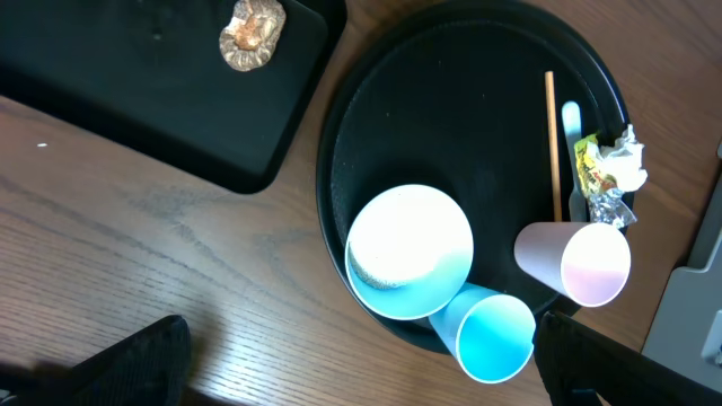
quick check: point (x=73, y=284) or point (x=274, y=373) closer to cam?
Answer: Point (x=73, y=284)
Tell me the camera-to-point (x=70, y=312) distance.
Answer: ~30.3 cm
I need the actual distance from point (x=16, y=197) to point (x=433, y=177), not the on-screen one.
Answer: ~35.6 cm
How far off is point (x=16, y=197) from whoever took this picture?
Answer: ~28.7 cm
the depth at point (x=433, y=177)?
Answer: ~37.0 cm
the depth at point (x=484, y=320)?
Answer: ~34.7 cm
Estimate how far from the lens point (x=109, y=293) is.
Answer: ~30.9 cm
